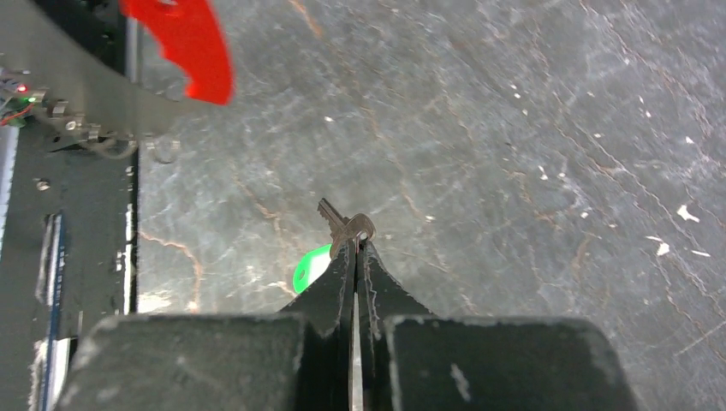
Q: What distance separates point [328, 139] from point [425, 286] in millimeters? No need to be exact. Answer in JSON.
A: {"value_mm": 124}
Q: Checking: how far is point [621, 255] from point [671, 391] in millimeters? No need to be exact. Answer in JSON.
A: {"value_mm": 69}
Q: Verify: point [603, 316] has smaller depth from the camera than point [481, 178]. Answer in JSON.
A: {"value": true}
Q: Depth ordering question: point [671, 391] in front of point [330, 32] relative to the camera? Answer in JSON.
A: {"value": true}
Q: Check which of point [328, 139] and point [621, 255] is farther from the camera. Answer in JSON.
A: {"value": "point [328, 139]"}
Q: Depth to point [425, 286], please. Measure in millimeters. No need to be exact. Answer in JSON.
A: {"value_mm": 222}
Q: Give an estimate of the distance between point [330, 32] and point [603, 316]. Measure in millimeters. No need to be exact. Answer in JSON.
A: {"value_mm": 273}
